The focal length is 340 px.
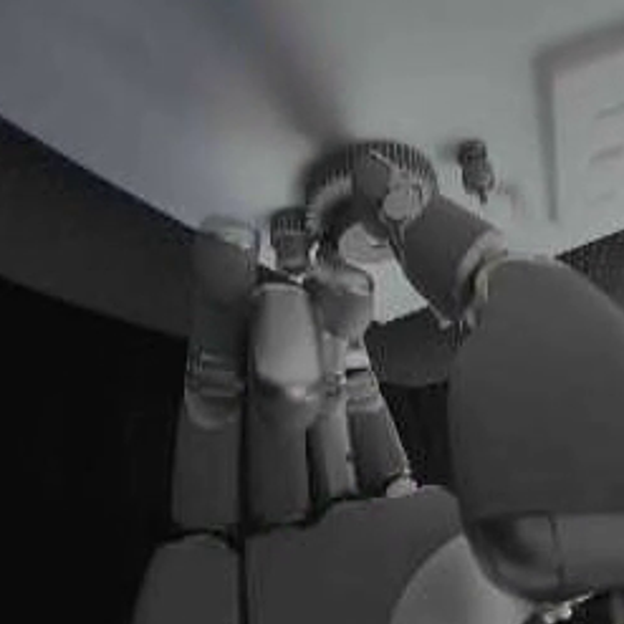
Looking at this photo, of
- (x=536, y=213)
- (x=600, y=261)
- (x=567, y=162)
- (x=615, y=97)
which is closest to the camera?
(x=615, y=97)

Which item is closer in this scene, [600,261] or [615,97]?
[615,97]

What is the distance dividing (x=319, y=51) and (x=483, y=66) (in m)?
0.054

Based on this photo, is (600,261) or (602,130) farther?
(600,261)

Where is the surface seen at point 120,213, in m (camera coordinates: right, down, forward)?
(-0.100, -0.038, 0.164)

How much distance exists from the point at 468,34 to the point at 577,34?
3.8cm

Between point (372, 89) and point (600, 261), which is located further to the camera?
point (600, 261)

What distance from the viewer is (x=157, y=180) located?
5.55 inches

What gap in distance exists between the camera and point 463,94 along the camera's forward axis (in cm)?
10.2

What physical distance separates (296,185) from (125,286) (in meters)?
0.154

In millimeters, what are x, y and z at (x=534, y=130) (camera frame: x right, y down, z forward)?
(87, -61, 111)

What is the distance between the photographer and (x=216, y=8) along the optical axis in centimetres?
8.1

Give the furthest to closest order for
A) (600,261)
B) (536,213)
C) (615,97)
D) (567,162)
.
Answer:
(600,261) > (536,213) > (567,162) > (615,97)

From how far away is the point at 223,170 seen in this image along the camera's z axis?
0.453 feet

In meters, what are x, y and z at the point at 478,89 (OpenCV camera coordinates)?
(0.055, -0.064, 0.100)

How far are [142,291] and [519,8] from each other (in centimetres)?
25.1

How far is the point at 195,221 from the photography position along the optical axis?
0.549 ft

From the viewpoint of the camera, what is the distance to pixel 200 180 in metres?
0.143

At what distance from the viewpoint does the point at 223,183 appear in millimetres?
144

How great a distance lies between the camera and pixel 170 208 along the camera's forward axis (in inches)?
6.18

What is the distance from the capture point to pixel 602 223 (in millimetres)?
171

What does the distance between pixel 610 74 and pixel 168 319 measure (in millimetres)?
313

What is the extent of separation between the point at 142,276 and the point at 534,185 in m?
0.238
